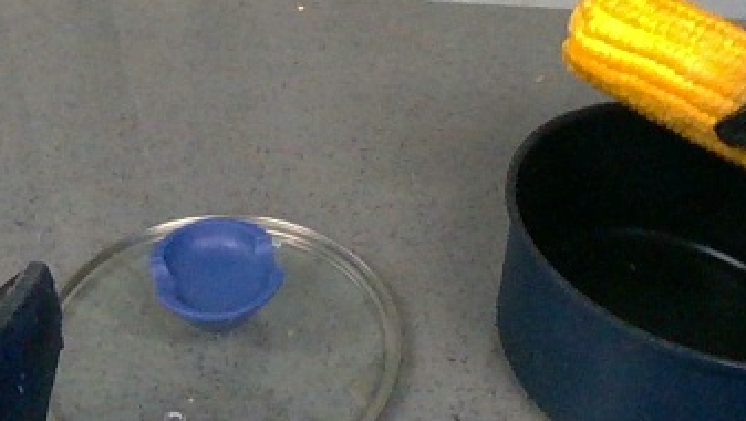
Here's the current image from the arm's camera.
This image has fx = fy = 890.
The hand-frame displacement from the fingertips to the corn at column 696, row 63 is 0.13m right, 0.07m down and 0.21m forward.
